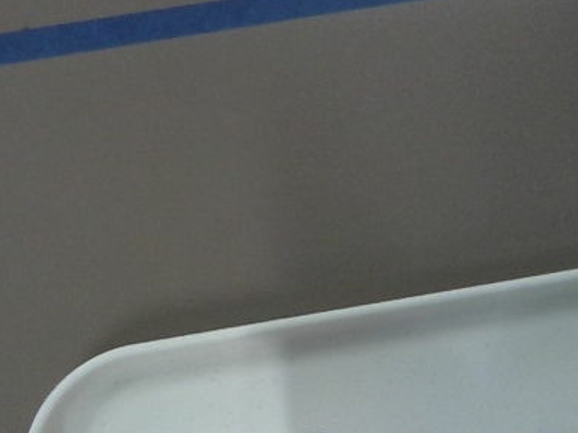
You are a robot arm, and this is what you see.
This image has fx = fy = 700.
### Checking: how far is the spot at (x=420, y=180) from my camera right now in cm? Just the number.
22.5

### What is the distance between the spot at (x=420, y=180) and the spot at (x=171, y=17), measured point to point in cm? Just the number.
9.3

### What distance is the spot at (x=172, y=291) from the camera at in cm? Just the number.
20.8

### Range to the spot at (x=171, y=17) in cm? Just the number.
22.0

